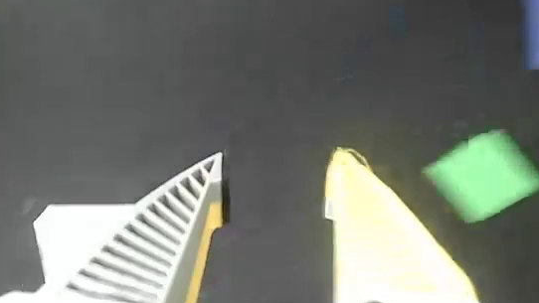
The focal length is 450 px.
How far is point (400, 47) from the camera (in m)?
0.242
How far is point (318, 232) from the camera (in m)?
0.263
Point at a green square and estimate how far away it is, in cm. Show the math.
Location: (482, 174)
Edges: (448, 202), (521, 151)
Size in the image = √((521 - 448)² + (202 - 151)²) = 89 px
Real size ≈ 4.5 cm
Distance = focal length · real size / size in the image = 450 · 4.5 / 89 = 22.8 cm
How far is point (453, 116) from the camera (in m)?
0.239
